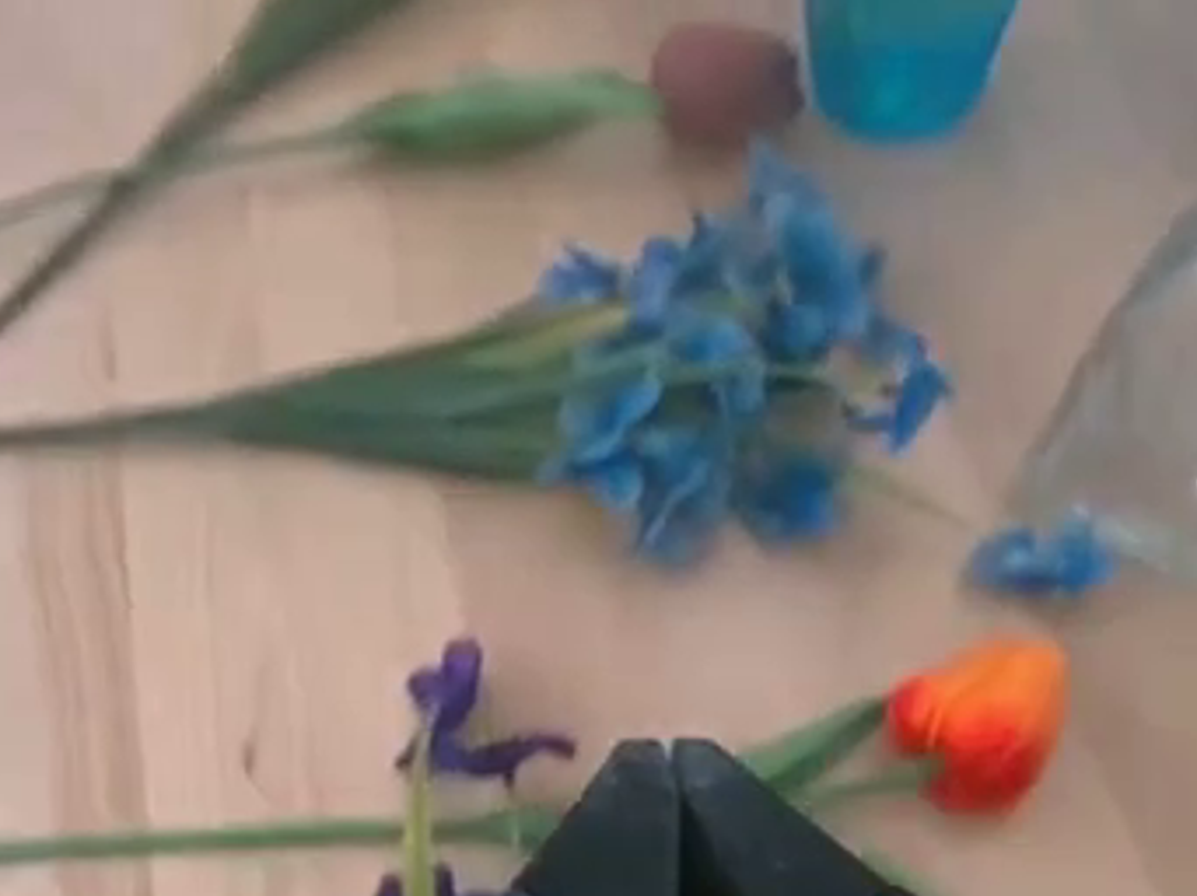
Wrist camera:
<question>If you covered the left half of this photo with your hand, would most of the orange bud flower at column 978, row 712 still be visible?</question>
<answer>yes</answer>
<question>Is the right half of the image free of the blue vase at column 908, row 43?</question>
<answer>no</answer>
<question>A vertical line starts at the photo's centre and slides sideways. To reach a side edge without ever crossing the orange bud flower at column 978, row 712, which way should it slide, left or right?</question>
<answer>left</answer>
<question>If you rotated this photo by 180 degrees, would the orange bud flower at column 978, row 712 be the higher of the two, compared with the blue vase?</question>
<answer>yes</answer>
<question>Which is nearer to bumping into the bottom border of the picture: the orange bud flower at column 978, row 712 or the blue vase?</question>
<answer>the orange bud flower</answer>
